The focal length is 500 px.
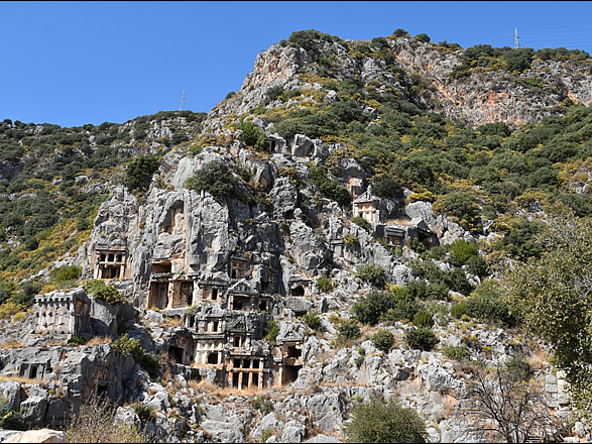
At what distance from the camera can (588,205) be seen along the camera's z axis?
178 ft

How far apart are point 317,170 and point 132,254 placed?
22383mm

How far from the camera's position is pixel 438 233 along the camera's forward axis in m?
55.5

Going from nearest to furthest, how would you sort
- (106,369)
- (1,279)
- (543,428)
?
(543,428)
(106,369)
(1,279)

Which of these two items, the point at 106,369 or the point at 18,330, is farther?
the point at 18,330

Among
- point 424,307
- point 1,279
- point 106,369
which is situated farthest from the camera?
point 1,279

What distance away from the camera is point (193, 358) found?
1723 inches

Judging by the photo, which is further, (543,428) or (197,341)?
(197,341)

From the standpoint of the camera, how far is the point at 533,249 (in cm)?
4790

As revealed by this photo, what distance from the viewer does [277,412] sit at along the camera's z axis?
36650 mm

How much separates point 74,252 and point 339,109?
41.8 metres

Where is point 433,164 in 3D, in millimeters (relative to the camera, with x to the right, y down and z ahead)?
(18558, -7711, 66728)

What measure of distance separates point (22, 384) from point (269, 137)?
39.4m

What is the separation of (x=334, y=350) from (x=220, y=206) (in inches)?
711

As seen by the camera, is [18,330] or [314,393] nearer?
[314,393]

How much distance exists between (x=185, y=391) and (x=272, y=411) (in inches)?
272

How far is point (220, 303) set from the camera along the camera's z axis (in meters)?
45.4

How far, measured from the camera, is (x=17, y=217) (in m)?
79.6

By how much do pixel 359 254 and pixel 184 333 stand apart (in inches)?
750

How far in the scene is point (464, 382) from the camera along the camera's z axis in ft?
113

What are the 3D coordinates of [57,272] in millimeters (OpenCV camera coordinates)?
(-24637, 5273, 52286)

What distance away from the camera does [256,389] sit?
4180cm

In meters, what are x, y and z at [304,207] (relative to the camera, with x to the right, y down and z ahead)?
(0.91, -1.62, 54.93)
